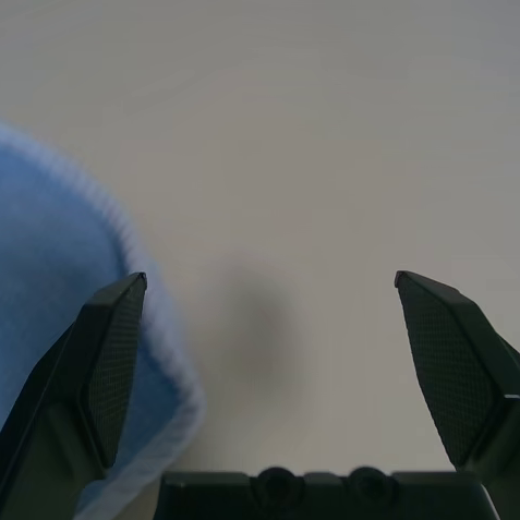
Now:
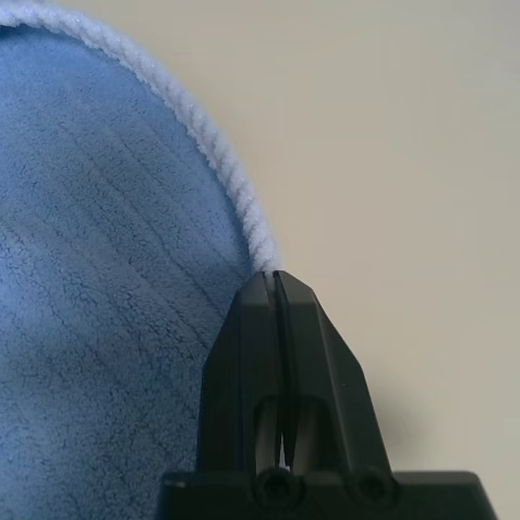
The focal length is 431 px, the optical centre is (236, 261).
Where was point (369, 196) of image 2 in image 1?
[235, 250]
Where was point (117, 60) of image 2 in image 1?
[24, 160]
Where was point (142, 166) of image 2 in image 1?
[48, 240]
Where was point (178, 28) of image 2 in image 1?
[75, 134]
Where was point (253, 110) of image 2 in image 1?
[140, 192]
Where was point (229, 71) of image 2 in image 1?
[119, 164]
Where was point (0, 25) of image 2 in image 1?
out of view
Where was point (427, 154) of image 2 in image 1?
[277, 215]
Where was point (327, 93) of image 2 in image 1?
[197, 176]
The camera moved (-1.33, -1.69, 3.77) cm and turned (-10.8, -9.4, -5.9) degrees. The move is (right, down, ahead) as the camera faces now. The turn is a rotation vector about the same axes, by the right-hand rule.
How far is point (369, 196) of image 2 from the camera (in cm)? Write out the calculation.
Match in image 1: (235, 250)
Lens distortion: small
Without the rotation = (235, 250) rotated by (10.8, 9.4, 5.9) degrees = (313, 170)
Parallax in x = 313 − 369 = -56 px
Pixels from centre = 313 − 236 = 77 px
Depth = (focal length × move right − pixels from centre × move ahead) / parallax = (431 × (-1.33) − 77 × 3.77) / (-56) = (-573.23 − 290.29) / (-56) = -863.52 / (-56) = 15.4 cm
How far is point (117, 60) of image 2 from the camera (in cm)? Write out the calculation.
Match in image 1: (24, 160)
Lens distortion: small
Without the rotation = (24, 160) rotated by (10.8, 9.4, 5.9) degrees = (110, 61)
Parallax in x = 110 − 117 = -7 px, too small to triangulate
Depth ≈ 15.0 cm
